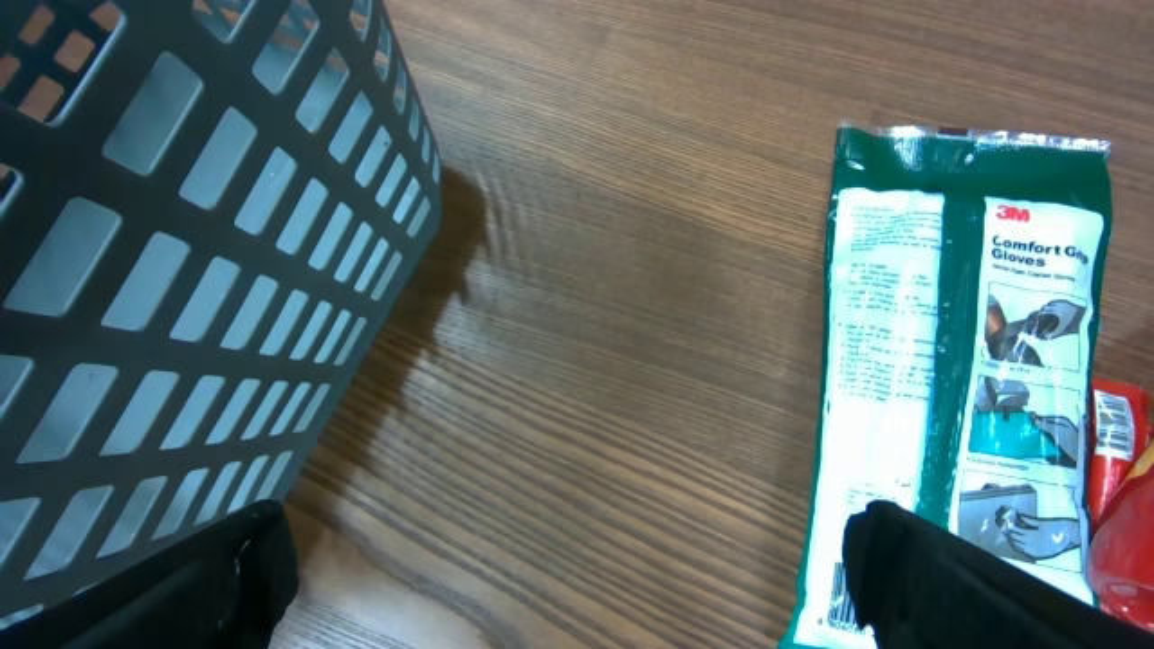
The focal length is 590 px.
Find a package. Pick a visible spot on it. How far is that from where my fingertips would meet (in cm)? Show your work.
Where the fingertips would meet: at (572, 533), depth ~ 9.5 cm
Package: at (967, 226), depth ~ 30.1 cm
Ahead = object depth - fingertip depth = 30.1 - 9.5 = 20.6 cm
Right of the fingertips ~ 20.3 cm
Down from the fingertips ~ -8.6 cm
Straight-line distance = sqrt(ahead**2 + right**2 + down**2) = sqrt(20.6**2 + 20.3**2 + (-8.6)**2) = 30.2 cm
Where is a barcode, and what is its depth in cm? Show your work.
Position in the image: (1115, 417)
Edge pixels: (1114, 395), (1114, 457)
Size in the image = 457 - 395 = 62 px
True size ~ 3.0 cm
Distance from the camera = focal length * true size / size in the image = 590 * 3.0 / 62 = 28.5 cm
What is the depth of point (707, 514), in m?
0.304
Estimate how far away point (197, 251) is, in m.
0.158
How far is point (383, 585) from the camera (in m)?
0.312
